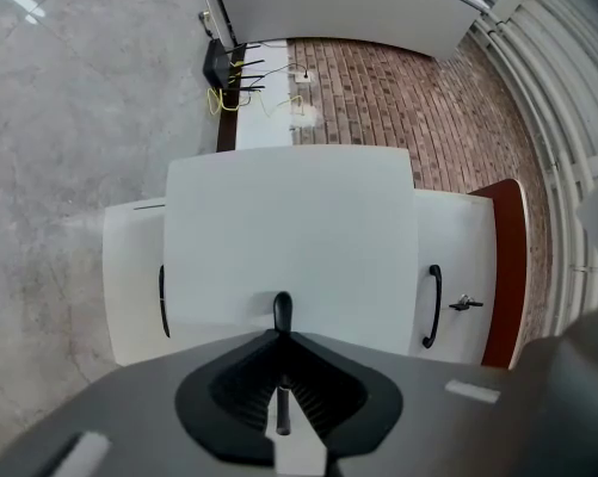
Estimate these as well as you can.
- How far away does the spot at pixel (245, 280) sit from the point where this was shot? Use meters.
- About 0.116 meters
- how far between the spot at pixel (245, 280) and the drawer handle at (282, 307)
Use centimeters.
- About 3.1 centimeters
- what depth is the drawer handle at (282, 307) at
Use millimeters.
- About 108 millimeters
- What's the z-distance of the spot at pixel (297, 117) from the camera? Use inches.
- About 32.7 inches
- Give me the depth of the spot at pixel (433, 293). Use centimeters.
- About 21.3 centimeters
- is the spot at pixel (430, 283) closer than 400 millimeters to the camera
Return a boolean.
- True
